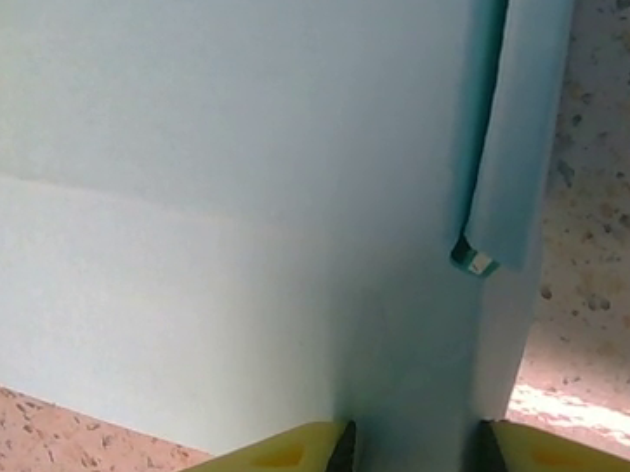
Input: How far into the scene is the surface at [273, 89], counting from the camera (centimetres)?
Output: The surface at [273, 89] sits about 8.9 centimetres away.
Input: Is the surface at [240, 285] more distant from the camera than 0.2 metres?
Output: No
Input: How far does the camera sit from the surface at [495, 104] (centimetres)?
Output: I'd estimate 7.6 centimetres.
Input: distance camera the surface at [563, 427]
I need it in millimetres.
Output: The depth is 117 millimetres.
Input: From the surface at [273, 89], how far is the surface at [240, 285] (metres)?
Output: roughly 0.028 metres
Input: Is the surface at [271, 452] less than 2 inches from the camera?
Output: No
